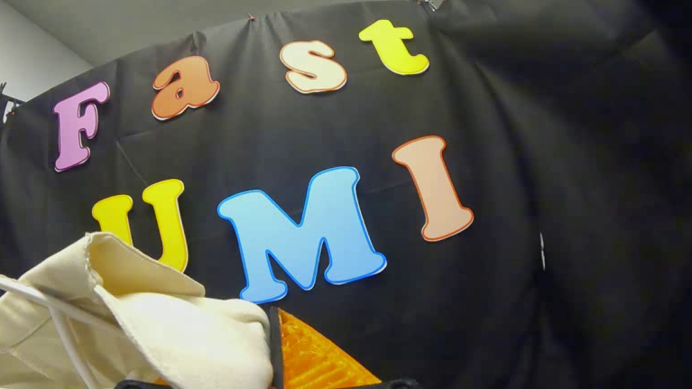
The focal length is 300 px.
**Question:** Can you estimate how far the point at (242,170) is from the point at (286,291) (inches)?
**Answer:** ~13.6in

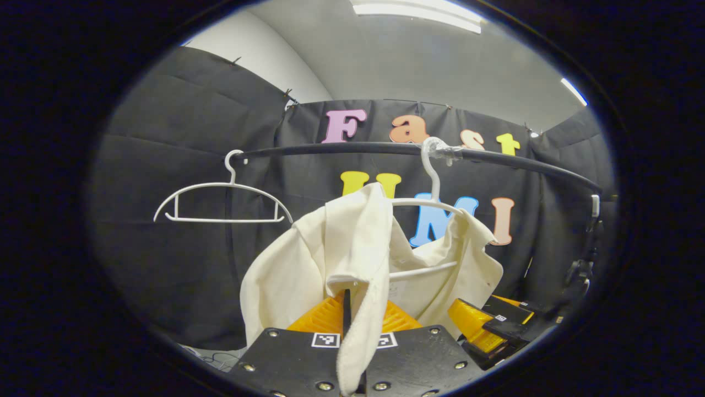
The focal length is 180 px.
**Question:** Can you estimate how far the point at (385,150) is from the black rail at (385,149) (inches)?
**Answer:** ~0.1in

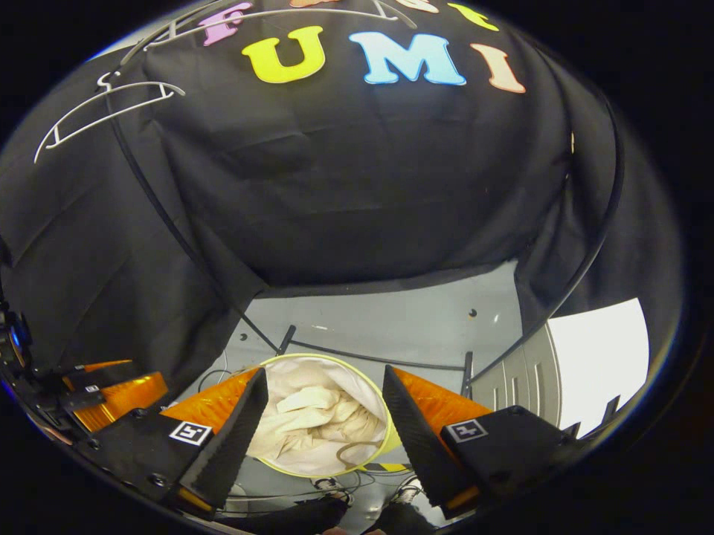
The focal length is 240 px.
**Question:** Can you estimate how far the point at (214,377) is from the point at (177,291) (inches)?
**Answer:** ~26.1in

